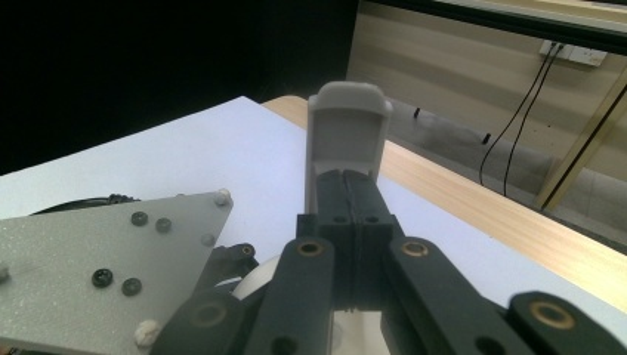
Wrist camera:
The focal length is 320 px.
[request] Tell me the distance from the camera to point (263,96).
[reply] 100.7 cm
[request] How far does point (96,28) lie from the point of view of this shot?
[reply] 59.1 cm
[request] Estimate the distance between the camera and point (204,252).
[reply] 9.8 cm
[request] Less than 60 cm between the lens and point (536,62)? (yes/no)
[reply] no
